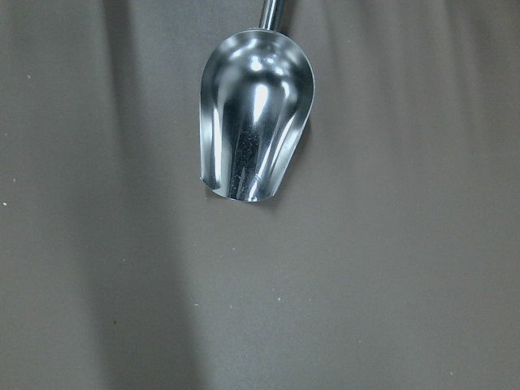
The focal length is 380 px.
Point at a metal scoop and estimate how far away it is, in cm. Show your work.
Location: (257, 88)
Endpoints: (201, 97), (311, 102)
Span in the image = sqrt((311 - 201)**2 + (102 - 97)**2) = 110 px
Physical span ~ 9.6 cm
Depth = focal length * physical span / span in the image = 380 * 9.6 / 110 = 33.2 cm
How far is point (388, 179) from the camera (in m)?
0.368
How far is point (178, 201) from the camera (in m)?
0.354
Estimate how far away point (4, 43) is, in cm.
34.4
